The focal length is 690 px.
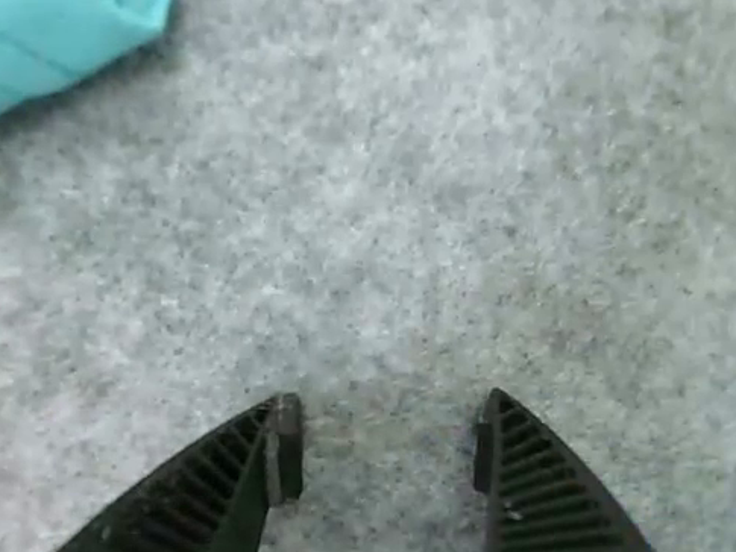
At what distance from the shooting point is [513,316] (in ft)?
0.393

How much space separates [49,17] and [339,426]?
0.247ft

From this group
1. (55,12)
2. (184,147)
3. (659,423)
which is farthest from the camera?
(659,423)

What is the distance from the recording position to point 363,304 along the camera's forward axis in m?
0.114

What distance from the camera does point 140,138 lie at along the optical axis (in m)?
0.103

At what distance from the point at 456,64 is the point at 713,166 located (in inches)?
1.89

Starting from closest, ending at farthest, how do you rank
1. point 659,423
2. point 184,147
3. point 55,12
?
point 55,12 → point 184,147 → point 659,423

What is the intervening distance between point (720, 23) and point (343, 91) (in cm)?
6.2

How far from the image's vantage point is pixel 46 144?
10.1 centimetres

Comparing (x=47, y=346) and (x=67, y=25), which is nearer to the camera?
(x=67, y=25)

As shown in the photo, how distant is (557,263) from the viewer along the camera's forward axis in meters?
0.120

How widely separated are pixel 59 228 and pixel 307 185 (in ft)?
0.127

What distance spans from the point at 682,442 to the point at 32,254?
0.117 meters

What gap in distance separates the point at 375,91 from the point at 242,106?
21 millimetres

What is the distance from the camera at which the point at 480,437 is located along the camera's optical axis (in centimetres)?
11.5

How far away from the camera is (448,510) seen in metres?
0.124

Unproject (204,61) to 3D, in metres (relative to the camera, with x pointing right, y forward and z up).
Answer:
(-0.025, 0.103, 0.032)

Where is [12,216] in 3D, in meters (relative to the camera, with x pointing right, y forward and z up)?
(-0.054, 0.102, 0.009)

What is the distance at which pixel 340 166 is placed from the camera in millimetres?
110

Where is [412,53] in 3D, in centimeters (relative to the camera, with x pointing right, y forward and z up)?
(0.7, 10.9, 3.4)

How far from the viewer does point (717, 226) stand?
124 mm

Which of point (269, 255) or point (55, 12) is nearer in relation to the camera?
point (55, 12)
